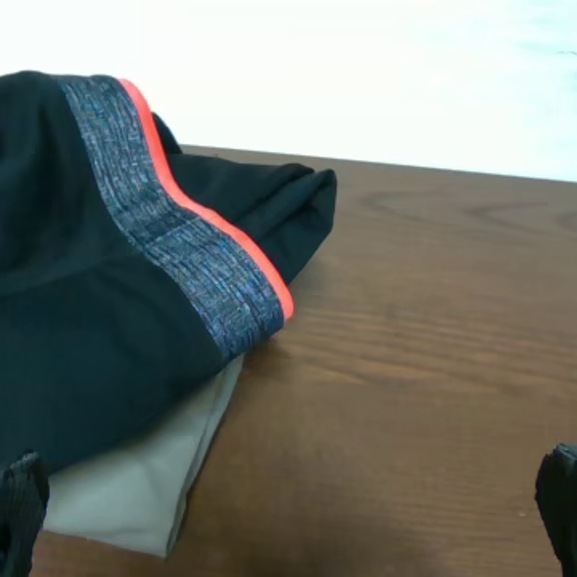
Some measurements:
Is the dark fabric at [47, 342] left or right of the gripper, and by how much?

left by 91 mm

How far must I push the gripper forward so the fingertips line up with the dark fabric at [47, 342]?

92 mm

